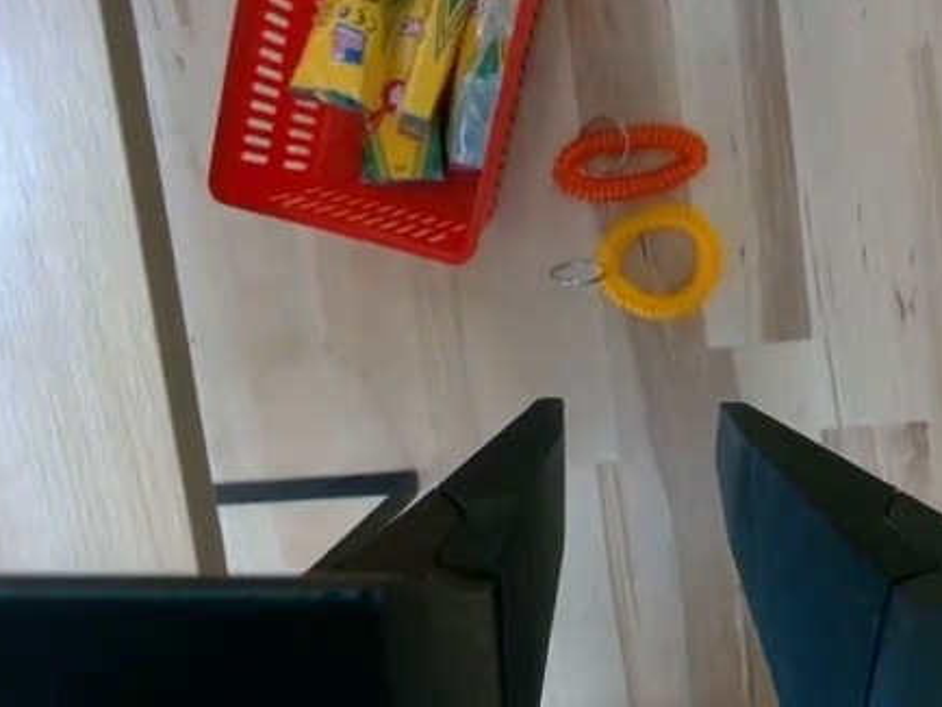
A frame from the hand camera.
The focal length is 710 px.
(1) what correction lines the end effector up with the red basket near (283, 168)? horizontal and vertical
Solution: Left by 0.140 m, up by 0.014 m.
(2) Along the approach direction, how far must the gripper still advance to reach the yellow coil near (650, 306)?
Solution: About 0.194 m.
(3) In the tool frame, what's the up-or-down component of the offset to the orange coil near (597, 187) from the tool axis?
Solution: Up by 0.007 m.
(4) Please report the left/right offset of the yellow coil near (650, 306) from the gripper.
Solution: Right by 0.021 m.
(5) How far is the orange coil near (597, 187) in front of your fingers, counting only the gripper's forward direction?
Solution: About 0.205 m.
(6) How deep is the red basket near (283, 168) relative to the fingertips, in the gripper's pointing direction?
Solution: About 0.216 m.
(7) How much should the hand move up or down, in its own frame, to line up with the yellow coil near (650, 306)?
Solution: Down by 0.043 m.
